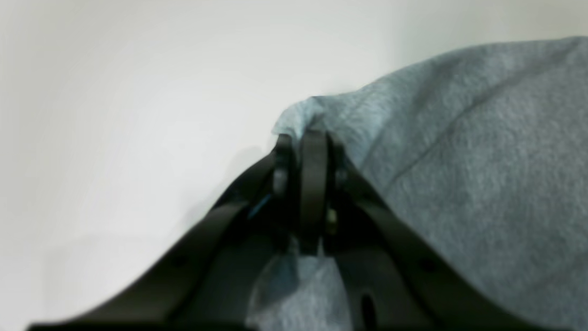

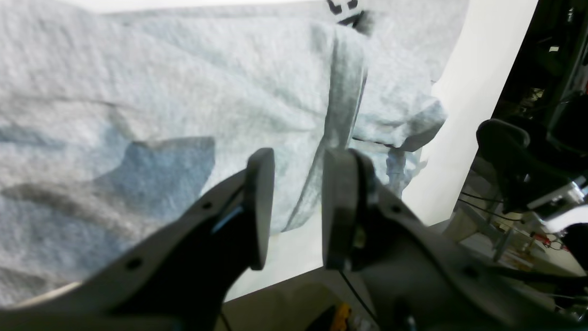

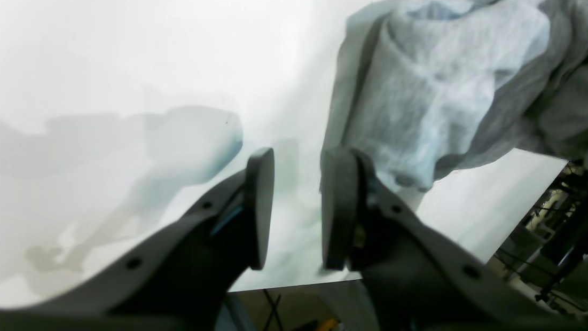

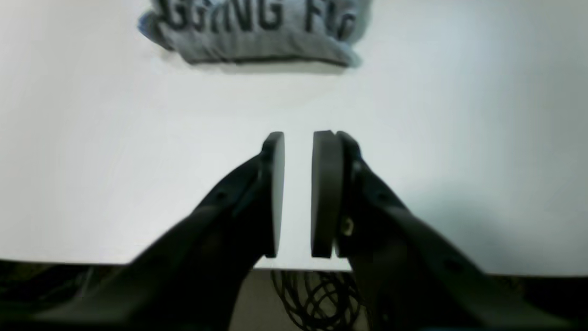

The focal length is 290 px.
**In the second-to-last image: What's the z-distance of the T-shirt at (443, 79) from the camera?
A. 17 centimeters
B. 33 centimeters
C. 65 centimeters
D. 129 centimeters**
A. 17 centimeters

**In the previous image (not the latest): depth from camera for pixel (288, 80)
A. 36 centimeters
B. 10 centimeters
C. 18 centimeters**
C. 18 centimeters

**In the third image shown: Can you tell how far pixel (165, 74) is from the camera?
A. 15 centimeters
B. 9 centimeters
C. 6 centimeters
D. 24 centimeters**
A. 15 centimeters

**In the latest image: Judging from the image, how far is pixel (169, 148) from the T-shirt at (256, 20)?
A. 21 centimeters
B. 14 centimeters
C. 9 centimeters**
B. 14 centimeters

